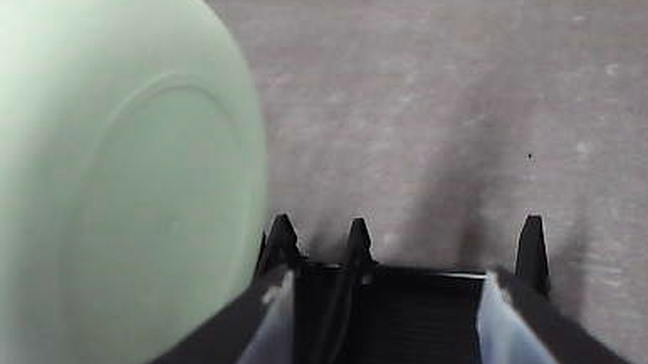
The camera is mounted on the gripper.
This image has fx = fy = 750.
How far off is the green plate seen at 71,208 from whoever took this picture? [mm] Format: JSON
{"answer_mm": 284}

Is the green plate seen at 71,208 right of the gripper or left of it? Format: JSON
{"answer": "left"}

